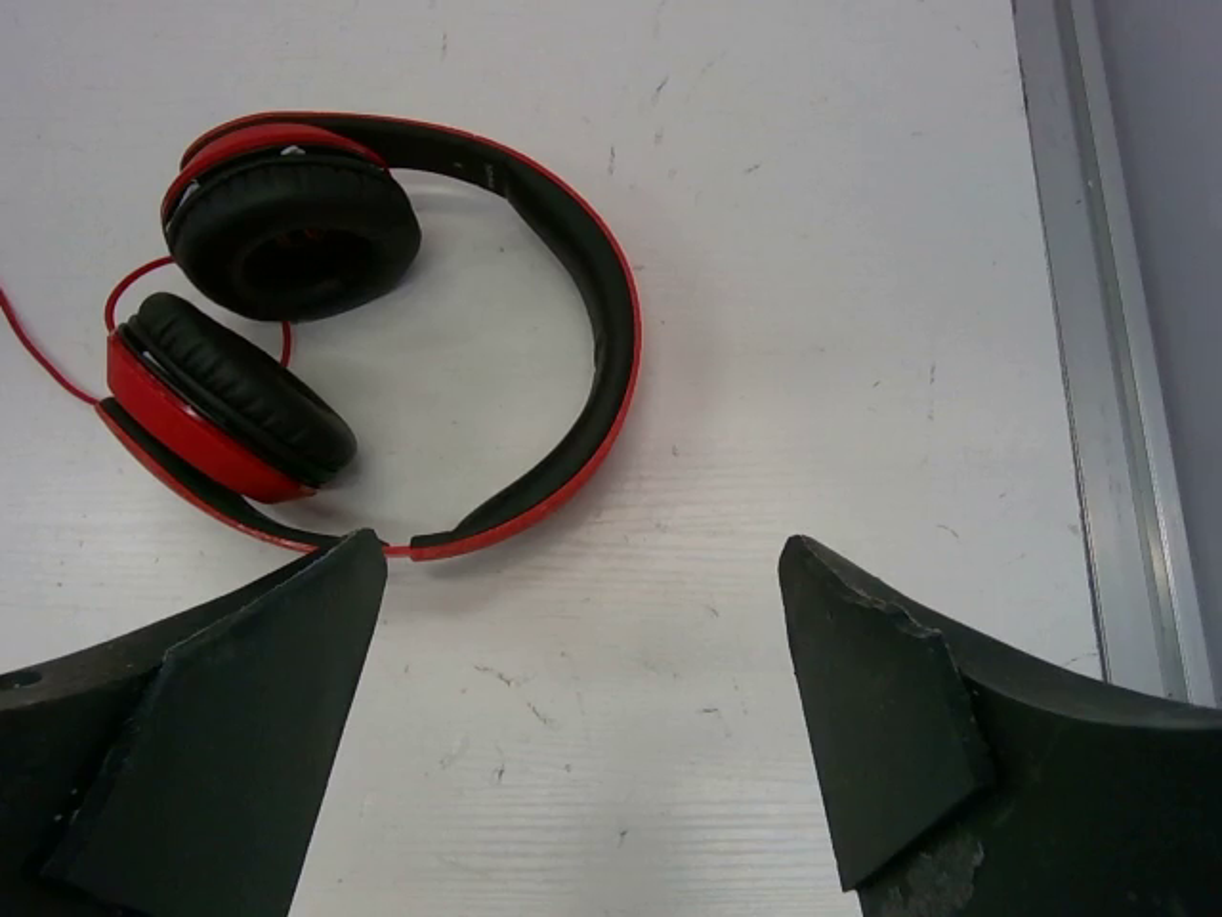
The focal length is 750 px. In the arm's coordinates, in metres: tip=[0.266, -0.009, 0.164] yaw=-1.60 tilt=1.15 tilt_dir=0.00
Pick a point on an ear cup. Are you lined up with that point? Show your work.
Ear cup: pixel (270, 205)
Where the gripper would land if lowered straight down: (617, 612)
Gap right in the picture ≈ -0.114 m
Gap up in the picture ≈ 0.127 m
Picture right, in the arm's axes = (cos(yaw), sin(yaw)) = (cos(-1.60), sin(-1.60)) = (-0.029, -1.000)
Picture up, in the arm's axes = (-sin(yaw), cos(yaw)) = (1.000, -0.029)
Move = gap right · picture right + gap up · picture up = -0.114 · (-0.029, -1.000) + 0.127 · (1.000, -0.029) = (0.130, 0.110) m
Target = tip + move = (0.266, -0.009) + (0.130, 0.110) = (0.396, 0.101) m
Distance to move = √(0.130² + 0.110²) = 0.170 m
Lined up (within 0.02 m)? 0.170 ≥ 0.02, so no
